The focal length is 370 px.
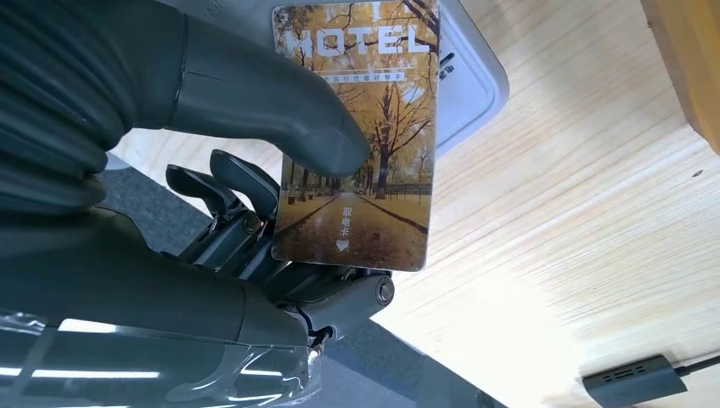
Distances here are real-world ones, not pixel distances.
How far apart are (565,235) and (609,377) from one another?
0.574ft

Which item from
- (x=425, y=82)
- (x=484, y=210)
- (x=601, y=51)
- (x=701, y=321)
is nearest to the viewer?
(x=425, y=82)

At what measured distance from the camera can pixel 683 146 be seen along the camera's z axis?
17.8 centimetres

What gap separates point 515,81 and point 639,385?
29.2cm

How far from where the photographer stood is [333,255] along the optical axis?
0.419 ft

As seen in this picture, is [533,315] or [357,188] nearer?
[357,188]

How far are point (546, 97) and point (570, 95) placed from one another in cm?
1.1

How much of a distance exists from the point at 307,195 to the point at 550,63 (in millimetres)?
116

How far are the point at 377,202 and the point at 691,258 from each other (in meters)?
0.227

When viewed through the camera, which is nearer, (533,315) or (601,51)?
(601,51)

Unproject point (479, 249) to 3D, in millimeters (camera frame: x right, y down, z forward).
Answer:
(73, 25, 221)

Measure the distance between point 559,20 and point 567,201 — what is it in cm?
9.6

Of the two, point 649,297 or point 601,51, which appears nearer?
point 601,51

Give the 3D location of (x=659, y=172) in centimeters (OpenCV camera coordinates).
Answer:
(15.6, -1.9, 18.8)

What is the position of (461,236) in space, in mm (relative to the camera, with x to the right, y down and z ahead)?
(60, 16, 214)

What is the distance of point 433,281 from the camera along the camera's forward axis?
0.237 meters

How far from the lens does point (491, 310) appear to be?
0.842 feet

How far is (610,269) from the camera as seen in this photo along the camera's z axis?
23.1 centimetres

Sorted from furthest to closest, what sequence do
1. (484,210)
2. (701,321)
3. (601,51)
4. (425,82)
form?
1. (701,321)
2. (484,210)
3. (601,51)
4. (425,82)

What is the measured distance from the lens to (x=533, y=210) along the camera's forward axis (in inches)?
7.97

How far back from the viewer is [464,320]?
264 mm

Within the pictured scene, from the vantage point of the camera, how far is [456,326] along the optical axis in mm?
268

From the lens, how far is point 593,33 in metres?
0.146
